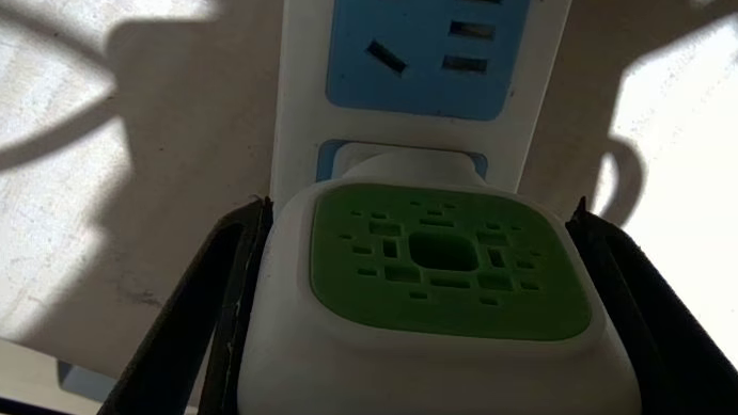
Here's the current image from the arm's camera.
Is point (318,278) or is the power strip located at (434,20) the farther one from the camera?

the power strip located at (434,20)

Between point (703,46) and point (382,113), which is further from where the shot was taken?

point (703,46)

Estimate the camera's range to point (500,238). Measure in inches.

3.6 inches

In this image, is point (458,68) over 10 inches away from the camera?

no

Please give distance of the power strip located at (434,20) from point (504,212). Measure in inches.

1.4 inches

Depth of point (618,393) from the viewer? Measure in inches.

3.0 inches

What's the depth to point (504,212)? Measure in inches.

3.8 inches

